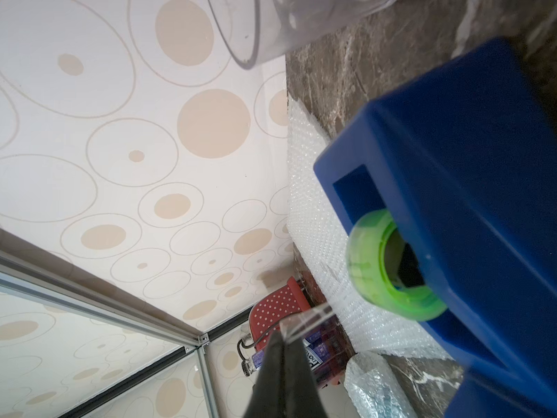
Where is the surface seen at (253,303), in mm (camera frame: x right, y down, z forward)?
(-97, 356, 948)

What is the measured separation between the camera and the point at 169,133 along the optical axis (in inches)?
12.52

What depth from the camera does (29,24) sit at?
20.0 centimetres

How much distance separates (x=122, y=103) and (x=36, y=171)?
0.125 m

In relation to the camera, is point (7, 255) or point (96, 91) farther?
point (7, 255)

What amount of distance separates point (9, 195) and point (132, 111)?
16.7cm

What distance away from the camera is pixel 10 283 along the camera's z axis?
31.8 cm

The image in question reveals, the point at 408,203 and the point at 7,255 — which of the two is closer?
the point at 408,203

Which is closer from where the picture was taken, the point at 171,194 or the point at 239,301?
the point at 171,194

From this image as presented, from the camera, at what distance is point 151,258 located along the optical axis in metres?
0.478

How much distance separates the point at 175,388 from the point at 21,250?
754 mm

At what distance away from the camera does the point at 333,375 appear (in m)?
0.544

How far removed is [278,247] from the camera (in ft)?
2.287

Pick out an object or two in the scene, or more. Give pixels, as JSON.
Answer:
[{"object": "blue tape dispenser", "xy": [494, 216]}, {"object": "clear tape strip", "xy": [310, 317]}]

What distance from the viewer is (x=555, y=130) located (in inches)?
3.33

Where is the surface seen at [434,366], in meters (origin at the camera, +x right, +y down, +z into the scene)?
(0.153, 0.143, 0.224)

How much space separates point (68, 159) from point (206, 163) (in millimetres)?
165

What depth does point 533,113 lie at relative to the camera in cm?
7.9
